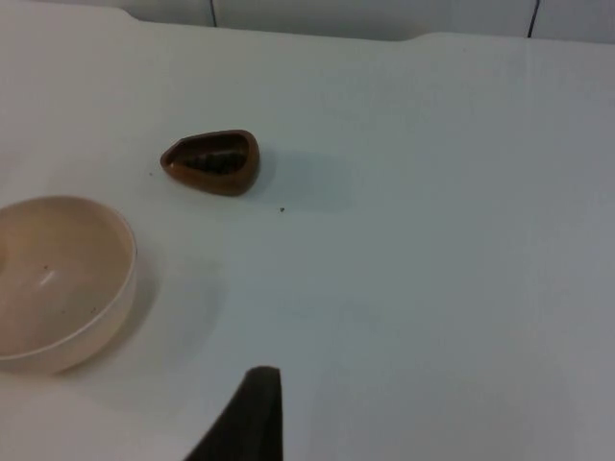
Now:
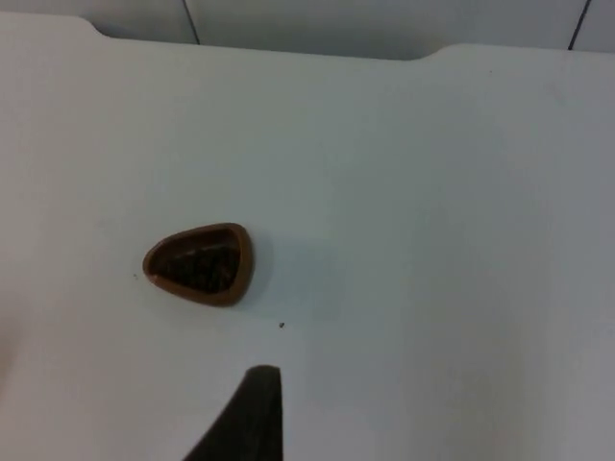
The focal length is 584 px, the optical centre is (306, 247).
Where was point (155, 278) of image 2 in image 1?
[170, 166]
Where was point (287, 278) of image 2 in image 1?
[288, 177]
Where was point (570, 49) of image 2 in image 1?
[529, 37]
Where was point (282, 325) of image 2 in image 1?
[282, 209]
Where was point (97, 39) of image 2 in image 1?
[131, 23]
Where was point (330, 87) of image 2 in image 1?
[330, 58]
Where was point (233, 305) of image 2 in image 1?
[238, 195]
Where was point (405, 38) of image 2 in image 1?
[394, 30]
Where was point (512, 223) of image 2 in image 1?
[486, 144]
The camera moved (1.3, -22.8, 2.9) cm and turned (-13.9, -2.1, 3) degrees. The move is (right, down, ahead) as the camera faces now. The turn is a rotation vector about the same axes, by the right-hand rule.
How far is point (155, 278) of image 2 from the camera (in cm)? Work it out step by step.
Same point in image 1: (170, 166)
Lens distortion: small
Corrected for the turn = (170, 166) rotated by (13.9, 2.1, -3) degrees = (176, 22)
Parallax in y = 22 - 278 = -256 px
Pixels from centre = 22 - 247 = -225 px
Depth = (focal length × move down - pixels from centre × move ahead) / parallax = (584 × (-22.8) - (-225) × 2.9) / (-256) = (-13315.2 - (-652.5)) / (-256) = -12662.7 / (-256) = 49.5 cm
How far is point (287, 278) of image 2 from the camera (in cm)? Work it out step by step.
Same point in image 1: (288, 177)
Lens distortion: small
Corrected for the turn = (288, 177) rotated by (13.9, 2.1, -3) degrees = (301, 27)
Parallax in y = 27 - 278 = -251 px
Pixels from centre = 27 - 247 = -220 px
Depth = (focal length × move down - pixels from centre × move ahead) / parallax = (584 × (-22.8) - (-220) × 2.9) / (-251) = (-13315.2 - (-638)) / (-251) = -12677.2 / (-251) = 50.5 cm
